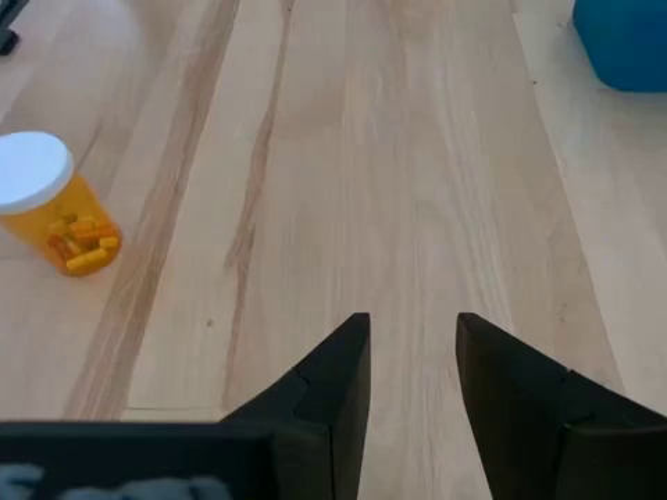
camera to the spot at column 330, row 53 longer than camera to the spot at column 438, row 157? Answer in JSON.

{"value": true}

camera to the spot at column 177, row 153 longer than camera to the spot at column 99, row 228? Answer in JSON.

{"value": true}

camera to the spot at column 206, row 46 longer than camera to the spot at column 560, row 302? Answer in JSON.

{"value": true}

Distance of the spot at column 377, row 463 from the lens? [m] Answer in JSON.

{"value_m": 0.191}

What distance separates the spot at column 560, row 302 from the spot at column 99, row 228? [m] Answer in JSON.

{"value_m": 0.246}

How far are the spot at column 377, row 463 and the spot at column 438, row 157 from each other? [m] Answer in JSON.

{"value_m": 0.186}

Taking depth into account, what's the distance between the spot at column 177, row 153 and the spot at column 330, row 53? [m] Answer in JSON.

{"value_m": 0.144}

